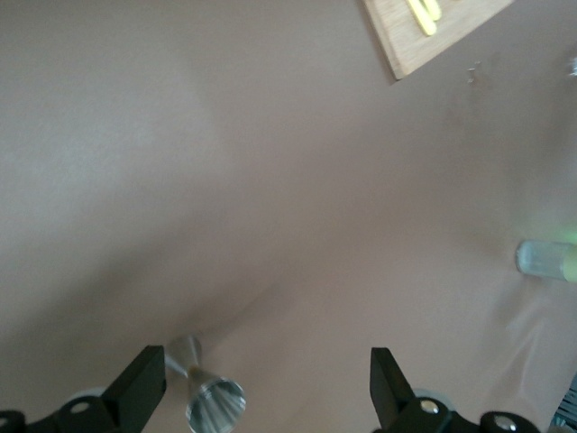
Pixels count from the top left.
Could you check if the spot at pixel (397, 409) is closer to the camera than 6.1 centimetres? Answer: No
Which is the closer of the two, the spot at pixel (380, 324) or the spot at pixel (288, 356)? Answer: spot at pixel (288, 356)
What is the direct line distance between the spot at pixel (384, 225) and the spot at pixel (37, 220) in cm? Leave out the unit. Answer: 42.3
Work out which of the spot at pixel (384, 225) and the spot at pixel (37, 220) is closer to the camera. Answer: spot at pixel (37, 220)
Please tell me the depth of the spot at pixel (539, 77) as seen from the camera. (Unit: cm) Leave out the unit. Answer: 71.1
